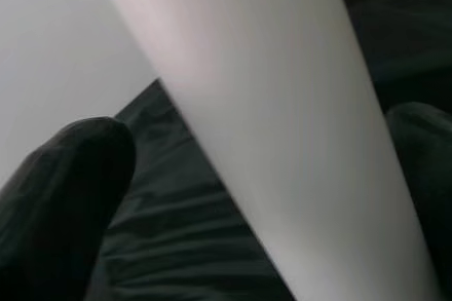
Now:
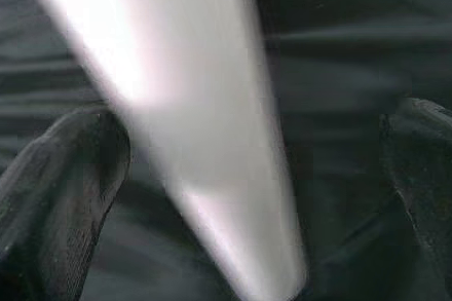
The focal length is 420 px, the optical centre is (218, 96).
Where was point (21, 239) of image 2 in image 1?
on the gripper
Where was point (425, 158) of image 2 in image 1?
on the gripper
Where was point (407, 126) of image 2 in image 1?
on the gripper
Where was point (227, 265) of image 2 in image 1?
out of view
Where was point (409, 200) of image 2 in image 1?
on the gripper
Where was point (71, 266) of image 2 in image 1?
on the gripper
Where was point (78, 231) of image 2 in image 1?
on the gripper
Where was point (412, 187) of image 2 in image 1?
on the gripper
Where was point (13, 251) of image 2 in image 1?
on the gripper
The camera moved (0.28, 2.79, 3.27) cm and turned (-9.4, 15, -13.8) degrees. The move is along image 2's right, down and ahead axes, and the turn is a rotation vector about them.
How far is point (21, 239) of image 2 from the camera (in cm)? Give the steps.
In image 1: it moves with the camera, so can't triangulate
Depth ≈ 5.8 cm
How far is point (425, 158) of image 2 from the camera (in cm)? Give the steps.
In image 1: it moves with the camera, so can't triangulate
Depth ≈ 8.2 cm
